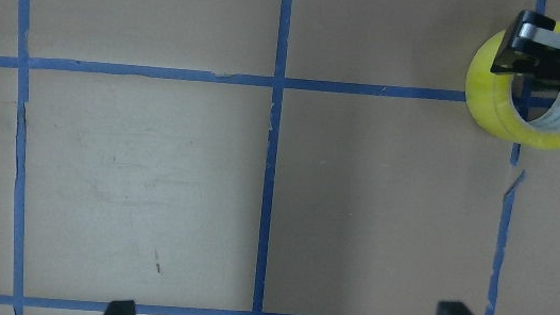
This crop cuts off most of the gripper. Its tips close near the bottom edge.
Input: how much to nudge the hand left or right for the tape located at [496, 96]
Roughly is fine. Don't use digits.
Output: right by two hundred four millimetres
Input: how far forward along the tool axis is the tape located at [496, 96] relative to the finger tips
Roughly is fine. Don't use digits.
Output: two hundred seventy-six millimetres
